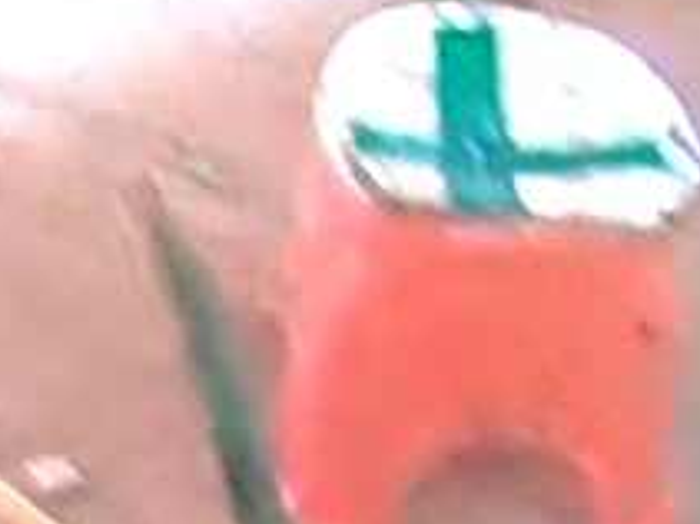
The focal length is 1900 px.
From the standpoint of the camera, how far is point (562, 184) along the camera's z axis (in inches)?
43.84

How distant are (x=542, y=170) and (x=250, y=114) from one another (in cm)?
58.0

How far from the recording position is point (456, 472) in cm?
113.8

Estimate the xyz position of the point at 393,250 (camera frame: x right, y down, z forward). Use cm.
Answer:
(2.5, -0.7, 110.3)

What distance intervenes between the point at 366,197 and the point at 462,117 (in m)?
0.114

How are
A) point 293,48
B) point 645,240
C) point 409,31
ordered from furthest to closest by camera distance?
point 293,48 > point 409,31 > point 645,240

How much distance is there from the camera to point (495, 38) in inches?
48.73

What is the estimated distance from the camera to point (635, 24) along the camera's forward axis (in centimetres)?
182.6

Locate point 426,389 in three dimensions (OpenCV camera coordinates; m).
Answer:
(0.046, 0.076, 1.128)

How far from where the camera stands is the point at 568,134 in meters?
1.218

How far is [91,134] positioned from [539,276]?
1.964 ft

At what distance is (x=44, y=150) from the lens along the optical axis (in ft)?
5.159

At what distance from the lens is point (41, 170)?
1.552 metres

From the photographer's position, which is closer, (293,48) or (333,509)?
(333,509)

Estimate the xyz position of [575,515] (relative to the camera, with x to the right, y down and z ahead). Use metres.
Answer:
(0.135, 0.152, 1.125)

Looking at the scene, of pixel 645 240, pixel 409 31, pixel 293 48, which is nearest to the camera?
pixel 645 240

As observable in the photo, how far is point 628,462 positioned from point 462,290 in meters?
0.143

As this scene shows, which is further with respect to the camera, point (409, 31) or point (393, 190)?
point (409, 31)

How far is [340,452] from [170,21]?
2.437 ft

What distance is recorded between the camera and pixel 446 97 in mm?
1180

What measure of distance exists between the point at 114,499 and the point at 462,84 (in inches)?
13.55

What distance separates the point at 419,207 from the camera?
110.5cm
